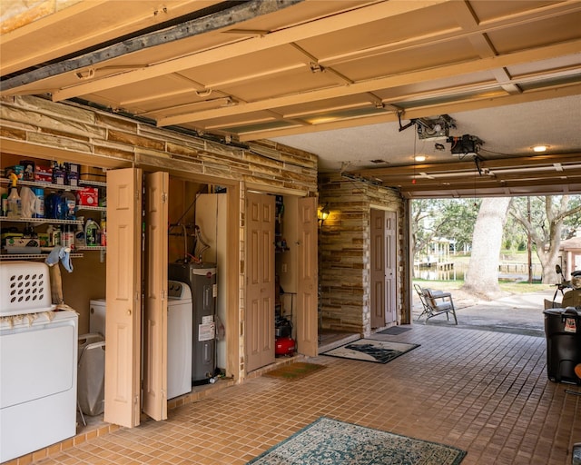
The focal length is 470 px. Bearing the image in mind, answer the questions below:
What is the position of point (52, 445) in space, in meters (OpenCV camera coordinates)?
(-1.78, 1.59, 3.47)

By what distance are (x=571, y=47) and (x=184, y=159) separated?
3.32m

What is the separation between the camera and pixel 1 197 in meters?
4.01

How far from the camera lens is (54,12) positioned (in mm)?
2133

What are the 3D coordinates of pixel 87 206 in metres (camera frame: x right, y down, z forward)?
(-2.06, -0.26, 4.72)

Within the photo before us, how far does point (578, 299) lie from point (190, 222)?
5573mm

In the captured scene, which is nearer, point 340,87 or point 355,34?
point 355,34

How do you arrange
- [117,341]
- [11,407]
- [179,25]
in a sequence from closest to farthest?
1. [179,25]
2. [11,407]
3. [117,341]

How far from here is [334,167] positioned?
7.74 meters

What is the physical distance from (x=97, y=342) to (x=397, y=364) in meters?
3.76

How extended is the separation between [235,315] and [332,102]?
8.66 feet

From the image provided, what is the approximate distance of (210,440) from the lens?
3.73 meters

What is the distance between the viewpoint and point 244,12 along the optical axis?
6.74 feet

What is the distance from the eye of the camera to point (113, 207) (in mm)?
4016

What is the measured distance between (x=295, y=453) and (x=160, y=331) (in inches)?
59.3

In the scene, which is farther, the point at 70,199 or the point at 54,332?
the point at 70,199

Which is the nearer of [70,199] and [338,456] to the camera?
[338,456]

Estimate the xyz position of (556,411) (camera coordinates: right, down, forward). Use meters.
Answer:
(2.51, 1.69, 4.40)

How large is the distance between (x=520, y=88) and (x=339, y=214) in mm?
5049

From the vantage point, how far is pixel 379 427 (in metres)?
3.98

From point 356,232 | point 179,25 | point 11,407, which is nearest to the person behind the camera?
point 179,25

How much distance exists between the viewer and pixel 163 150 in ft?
14.5

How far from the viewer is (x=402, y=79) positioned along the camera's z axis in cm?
308
